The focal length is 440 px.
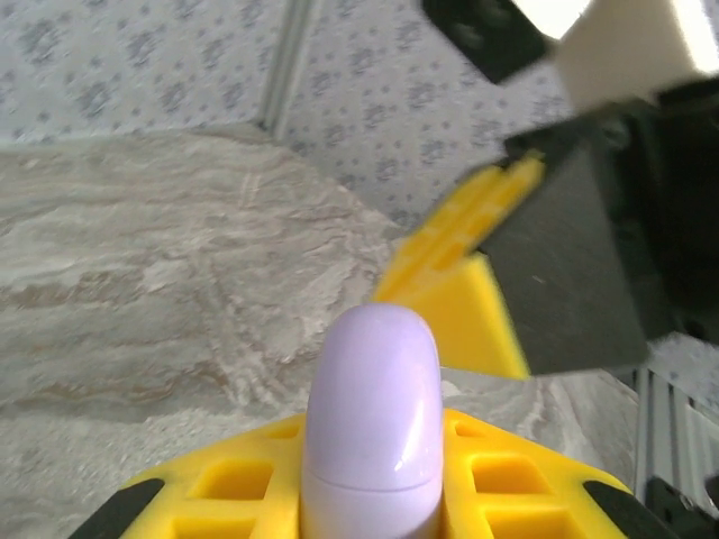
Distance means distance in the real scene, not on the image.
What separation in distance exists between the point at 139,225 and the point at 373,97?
425 millimetres

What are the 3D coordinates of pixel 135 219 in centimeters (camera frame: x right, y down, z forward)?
(-23.8, -5.3, 45.5)

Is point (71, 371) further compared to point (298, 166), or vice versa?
point (298, 166)

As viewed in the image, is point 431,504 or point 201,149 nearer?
point 431,504

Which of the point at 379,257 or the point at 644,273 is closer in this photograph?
the point at 644,273

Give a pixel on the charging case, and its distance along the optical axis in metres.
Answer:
(371,414), 0.057 metres

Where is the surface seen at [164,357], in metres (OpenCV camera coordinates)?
(-0.158, 0.069, 0.346)

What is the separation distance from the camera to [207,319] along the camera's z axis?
1.284 feet

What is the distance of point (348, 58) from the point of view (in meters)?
0.709

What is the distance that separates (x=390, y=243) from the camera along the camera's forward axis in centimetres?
62.0

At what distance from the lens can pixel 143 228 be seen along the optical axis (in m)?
0.449

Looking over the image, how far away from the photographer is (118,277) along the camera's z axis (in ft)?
1.275

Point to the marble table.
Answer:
(135, 258)

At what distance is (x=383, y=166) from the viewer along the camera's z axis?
74.0cm

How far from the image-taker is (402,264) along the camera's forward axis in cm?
14.3

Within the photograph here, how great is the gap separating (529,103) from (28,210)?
594 millimetres

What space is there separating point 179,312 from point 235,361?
6.9 centimetres

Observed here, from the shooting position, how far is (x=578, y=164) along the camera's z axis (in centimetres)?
10.2

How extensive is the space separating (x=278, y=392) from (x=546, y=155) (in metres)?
0.303
